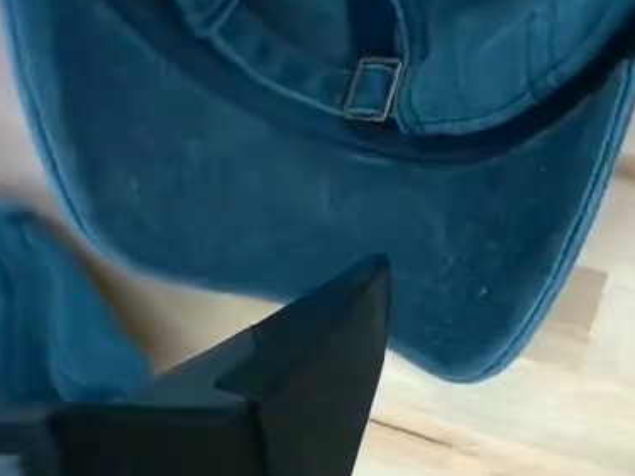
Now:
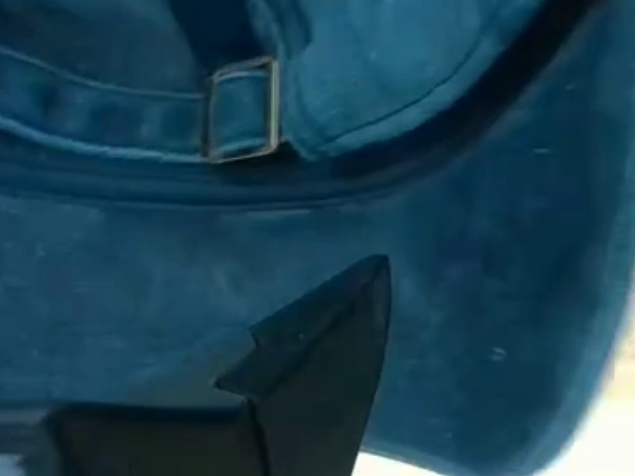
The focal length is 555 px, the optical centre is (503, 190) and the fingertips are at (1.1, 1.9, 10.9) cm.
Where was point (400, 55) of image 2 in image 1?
[478, 85]
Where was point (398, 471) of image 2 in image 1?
[400, 368]
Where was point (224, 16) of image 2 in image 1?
[378, 27]
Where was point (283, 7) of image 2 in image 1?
[416, 33]
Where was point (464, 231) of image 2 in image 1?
[482, 204]
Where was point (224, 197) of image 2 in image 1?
[343, 140]
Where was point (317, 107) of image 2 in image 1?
[418, 102]
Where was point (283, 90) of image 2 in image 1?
[401, 84]
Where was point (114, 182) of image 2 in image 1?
[282, 111]
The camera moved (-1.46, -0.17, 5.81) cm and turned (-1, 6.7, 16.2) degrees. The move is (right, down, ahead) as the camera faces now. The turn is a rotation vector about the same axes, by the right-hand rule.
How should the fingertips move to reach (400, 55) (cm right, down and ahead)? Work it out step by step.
Same point in image 1: (478, 85)
Lens distortion: small
With the camera's turn undone = (478, 85) rotated by (1, -6.7, -16.2) degrees = (383, 94)
Parallax in y = 94 - 55 = 39 px
Pixels from centre = 94 - 190 = -96 px
Depth = (focal length · move down - pixels from centre · move ahead) / parallax = (555 · (-0.17) - (-96) · 5.81) / 39 = (-94.35 - (-557.76)) / 39 = 463.41 / 39 = 11.9 cm
Right of the camera = (x - centre x) · depth / focal length = (400 - 503) · 11.9 / 555 = -2.2 cm
Down from the camera = (y - centre y) · depth / focal length = (55 - 190) · 11.9 / 555 = -2.9 cm
From the fingertips = (right, down, depth) - fingertips = (-2.2, -2.9, 11.9) - (1.1, 1.9, 10.9) = (-3.3, -4.8, 1.0) cm
Between the fingers? no
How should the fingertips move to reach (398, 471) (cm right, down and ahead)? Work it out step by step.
Same point in image 1: (400, 368)
Lens distortion: small
With the camera's turn undone = (400, 368) rotated by (1, -6.7, -16.2) degrees = (387, 393)
Parallax in y = 393 - 471 = -78 px
Pixels from centre = 393 - 190 = 203 px
Depth = (focal length · move down - pixels from centre · move ahead) / parallax = (555 · (-0.17) - 203 · 5.81) / (-78) = (-94.35 - 1179.43) / (-78) = -1273.78 / (-78) = 16.3 cm
Right of the camera = (x - centre x) · depth / focal length = (398 - 503) · 16.3 / 555 = -3.1 cm
Down from the camera = (y - centre y) · depth / focal length = (471 - 190) · 16.3 / 555 = 8.3 cm
From the fingertips = (right, down, depth) - fingertips = (-3.1, 8.3, 16.3) - (1.1, 1.9, 10.9) = (-4.2, 6.4, 5.4) cm
Between the fingers? no
